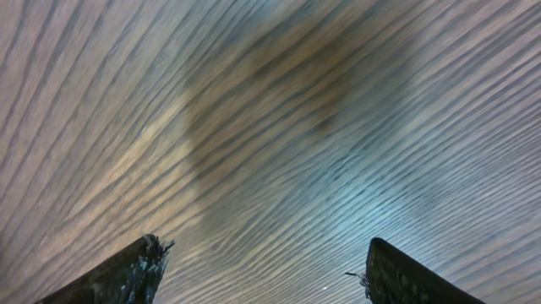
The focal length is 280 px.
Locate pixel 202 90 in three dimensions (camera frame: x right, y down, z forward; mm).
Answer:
(-30, -27, 125)

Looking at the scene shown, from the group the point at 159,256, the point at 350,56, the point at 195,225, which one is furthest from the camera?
the point at 195,225

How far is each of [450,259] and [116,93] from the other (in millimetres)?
198

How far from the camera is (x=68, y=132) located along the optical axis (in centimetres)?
14.1

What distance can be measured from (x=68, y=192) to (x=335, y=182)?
15.1 cm

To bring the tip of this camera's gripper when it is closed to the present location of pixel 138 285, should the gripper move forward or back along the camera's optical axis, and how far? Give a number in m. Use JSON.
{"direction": "back", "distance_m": 0.019}

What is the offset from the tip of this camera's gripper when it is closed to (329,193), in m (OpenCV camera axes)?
(0.032, -0.012, 0.048)

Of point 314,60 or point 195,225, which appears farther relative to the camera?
point 195,225

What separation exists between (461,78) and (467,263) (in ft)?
0.35

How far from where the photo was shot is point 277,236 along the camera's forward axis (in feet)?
0.52

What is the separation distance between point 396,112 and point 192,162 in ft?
0.33

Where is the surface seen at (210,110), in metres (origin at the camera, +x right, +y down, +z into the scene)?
(-0.027, -0.019, 0.129)

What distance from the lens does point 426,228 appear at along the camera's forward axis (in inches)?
5.75

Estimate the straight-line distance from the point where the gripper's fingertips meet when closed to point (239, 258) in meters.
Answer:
0.08

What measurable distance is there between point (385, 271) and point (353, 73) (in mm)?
77

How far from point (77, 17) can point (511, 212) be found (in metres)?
0.23

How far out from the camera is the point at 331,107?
4.86 inches

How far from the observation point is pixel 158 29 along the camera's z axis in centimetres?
11.6

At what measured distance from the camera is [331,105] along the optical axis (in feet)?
0.40

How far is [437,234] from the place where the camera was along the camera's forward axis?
147 mm

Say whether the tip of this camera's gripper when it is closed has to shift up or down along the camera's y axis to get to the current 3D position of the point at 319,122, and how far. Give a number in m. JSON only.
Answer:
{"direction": "up", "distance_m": 0.048}

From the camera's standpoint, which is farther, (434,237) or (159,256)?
(434,237)

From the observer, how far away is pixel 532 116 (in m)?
0.12

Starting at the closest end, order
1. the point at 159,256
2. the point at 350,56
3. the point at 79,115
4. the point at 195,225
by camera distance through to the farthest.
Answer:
the point at 159,256, the point at 350,56, the point at 79,115, the point at 195,225

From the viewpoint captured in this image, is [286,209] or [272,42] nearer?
[272,42]

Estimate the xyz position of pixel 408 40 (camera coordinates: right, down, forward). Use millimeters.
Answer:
(56, -44, 109)

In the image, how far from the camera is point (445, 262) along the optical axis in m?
0.15
